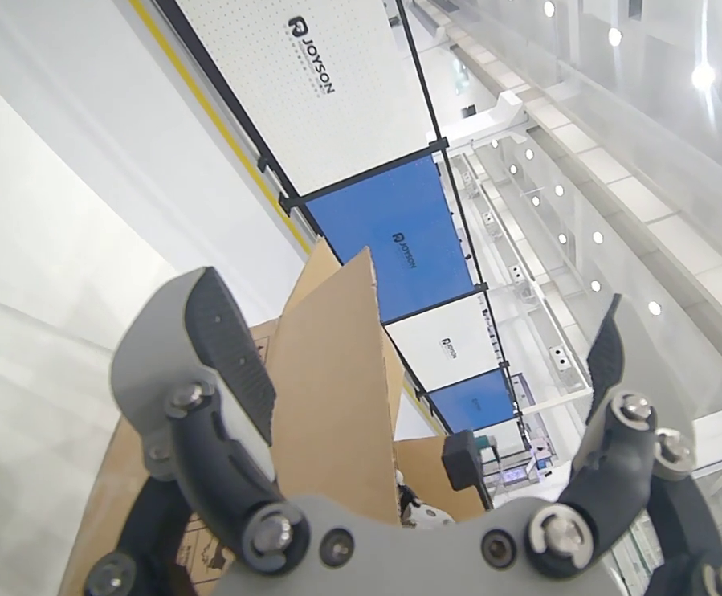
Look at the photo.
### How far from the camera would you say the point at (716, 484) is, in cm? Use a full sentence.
The point at (716, 484) is at a depth of 468.2 cm.

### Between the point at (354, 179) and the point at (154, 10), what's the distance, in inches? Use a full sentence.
The distance of the point at (354, 179) from the point at (154, 10) is about 51.1 in.

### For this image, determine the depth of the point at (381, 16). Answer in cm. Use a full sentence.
Seen from the camera, the point at (381, 16) lies at a depth of 183.9 cm.

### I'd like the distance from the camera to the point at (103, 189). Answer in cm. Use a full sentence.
The point at (103, 189) lies at roughly 127.5 cm from the camera.

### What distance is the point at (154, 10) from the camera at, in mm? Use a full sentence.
From the lens, the point at (154, 10) is about 1828 mm away.

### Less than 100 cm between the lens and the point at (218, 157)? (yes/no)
no

